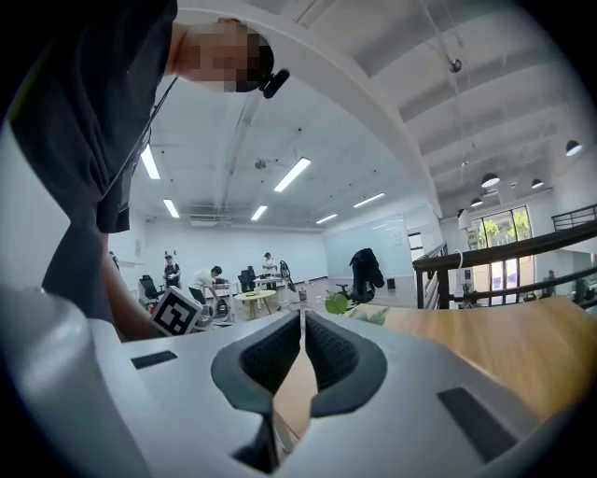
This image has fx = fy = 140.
Q1. How far away from the viewer does point <366, 287> sit?
A1. The depth is 1.99 m.

